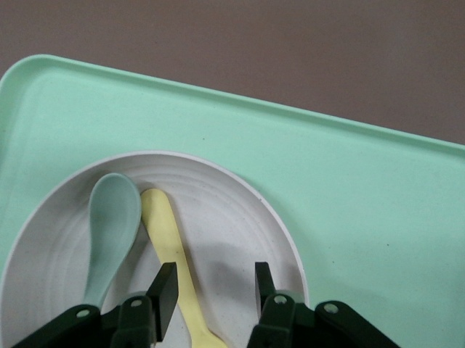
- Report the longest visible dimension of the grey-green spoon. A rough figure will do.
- 7 cm
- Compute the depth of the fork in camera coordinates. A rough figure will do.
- 19 cm
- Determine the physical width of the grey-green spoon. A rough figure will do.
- 3 cm
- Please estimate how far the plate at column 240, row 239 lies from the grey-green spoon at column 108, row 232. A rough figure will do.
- 9 cm
